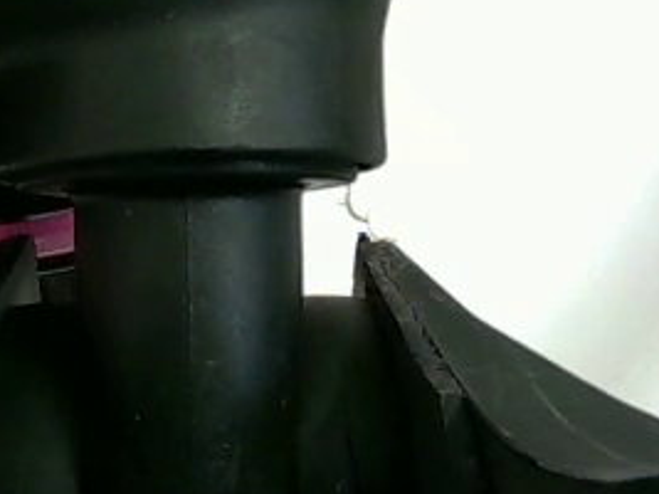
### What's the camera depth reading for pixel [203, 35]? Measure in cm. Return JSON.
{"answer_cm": 9.4}

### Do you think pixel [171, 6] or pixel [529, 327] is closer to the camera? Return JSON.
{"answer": "pixel [171, 6]"}

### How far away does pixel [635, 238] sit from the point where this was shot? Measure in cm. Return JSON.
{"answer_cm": 37.0}

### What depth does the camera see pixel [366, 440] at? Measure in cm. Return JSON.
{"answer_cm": 11.1}

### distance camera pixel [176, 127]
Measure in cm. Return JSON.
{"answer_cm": 9.4}

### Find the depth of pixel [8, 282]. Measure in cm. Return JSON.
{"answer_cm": 12.4}

